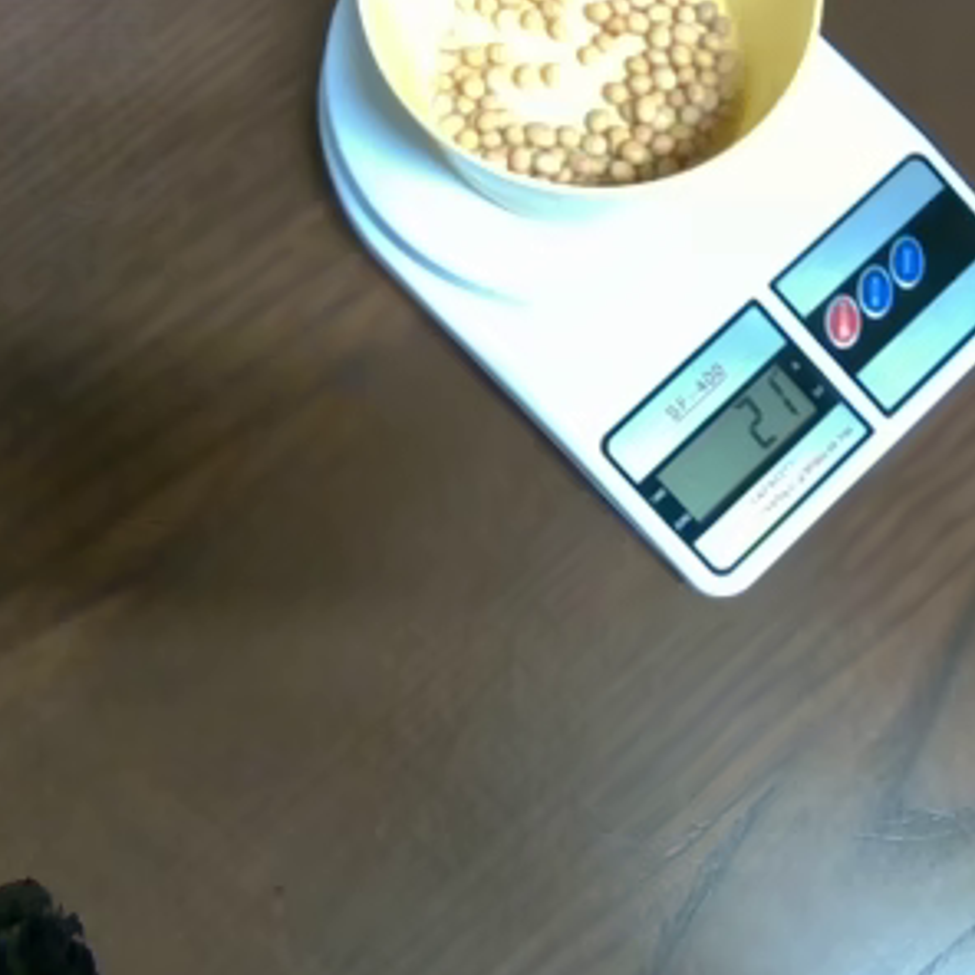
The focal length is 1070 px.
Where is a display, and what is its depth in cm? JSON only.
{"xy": [765, 416], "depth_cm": 32.7}
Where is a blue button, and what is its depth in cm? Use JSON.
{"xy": [904, 258], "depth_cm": 33.6}
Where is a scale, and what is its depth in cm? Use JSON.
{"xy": [729, 334], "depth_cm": 32.7}
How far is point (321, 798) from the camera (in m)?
0.323
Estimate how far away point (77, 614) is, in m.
0.327
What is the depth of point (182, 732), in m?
0.323
